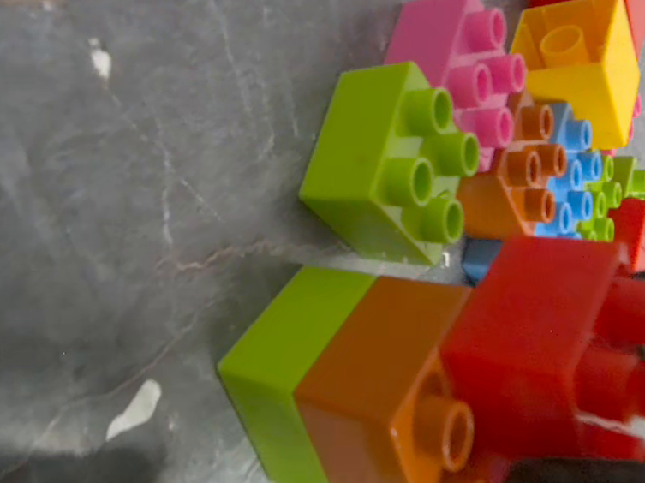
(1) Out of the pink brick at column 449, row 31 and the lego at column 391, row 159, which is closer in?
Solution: lego
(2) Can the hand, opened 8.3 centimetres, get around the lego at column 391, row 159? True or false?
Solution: True
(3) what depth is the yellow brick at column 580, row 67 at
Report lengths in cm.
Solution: 18.7
